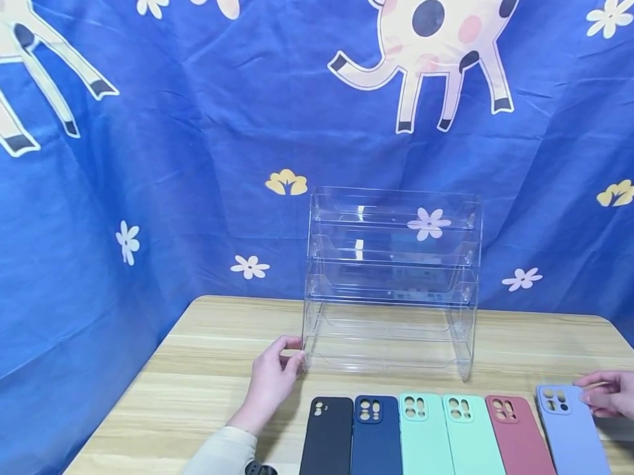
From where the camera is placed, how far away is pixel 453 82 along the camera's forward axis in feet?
1.455

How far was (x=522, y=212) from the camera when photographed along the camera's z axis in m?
0.548

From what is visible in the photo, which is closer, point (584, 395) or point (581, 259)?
point (584, 395)

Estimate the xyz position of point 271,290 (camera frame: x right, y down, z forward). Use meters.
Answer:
(-0.106, 0.144, 0.787)

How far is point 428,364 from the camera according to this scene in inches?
23.55

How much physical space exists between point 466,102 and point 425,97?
0.268 ft

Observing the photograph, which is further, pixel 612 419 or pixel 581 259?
pixel 581 259

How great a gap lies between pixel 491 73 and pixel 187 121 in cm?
47.9

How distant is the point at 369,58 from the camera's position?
42.4cm

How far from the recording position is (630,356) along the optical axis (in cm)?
57.5

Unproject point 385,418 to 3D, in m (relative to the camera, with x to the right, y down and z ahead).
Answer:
(0.116, 0.337, 0.511)

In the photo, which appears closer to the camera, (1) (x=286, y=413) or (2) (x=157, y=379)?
(1) (x=286, y=413)

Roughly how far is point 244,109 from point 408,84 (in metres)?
0.248

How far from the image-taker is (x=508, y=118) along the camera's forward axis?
46.9 centimetres

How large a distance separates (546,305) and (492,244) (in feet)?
0.876

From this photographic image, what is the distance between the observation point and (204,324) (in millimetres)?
705

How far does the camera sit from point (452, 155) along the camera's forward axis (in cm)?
53.2

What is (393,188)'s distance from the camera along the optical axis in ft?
1.908

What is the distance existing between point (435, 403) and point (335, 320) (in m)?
0.268

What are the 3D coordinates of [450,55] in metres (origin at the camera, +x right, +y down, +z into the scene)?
(0.186, -0.282, 0.410)

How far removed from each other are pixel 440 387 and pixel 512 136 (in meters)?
0.514
